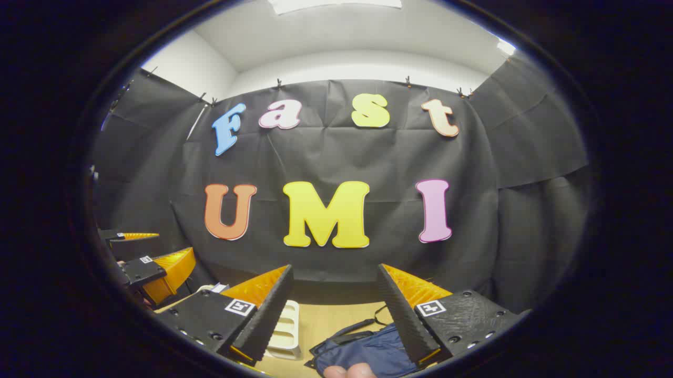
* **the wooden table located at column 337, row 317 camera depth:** 23 inches
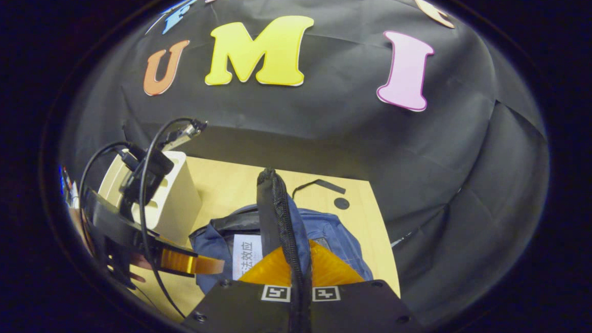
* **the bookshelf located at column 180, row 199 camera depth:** 14 inches
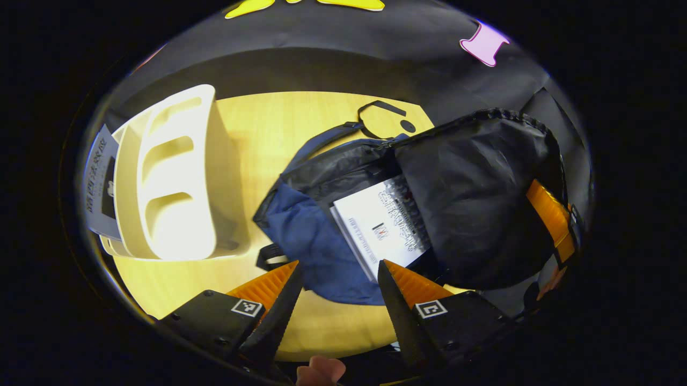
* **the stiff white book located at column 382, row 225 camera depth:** 10 inches
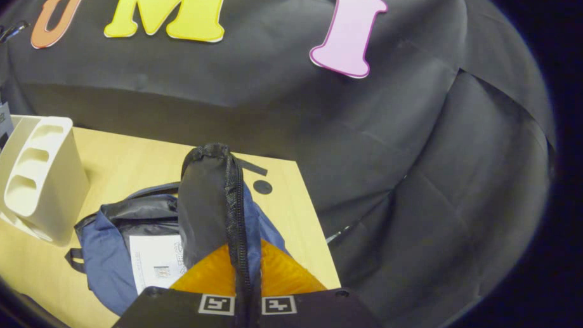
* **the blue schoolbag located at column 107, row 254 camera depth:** 9 inches
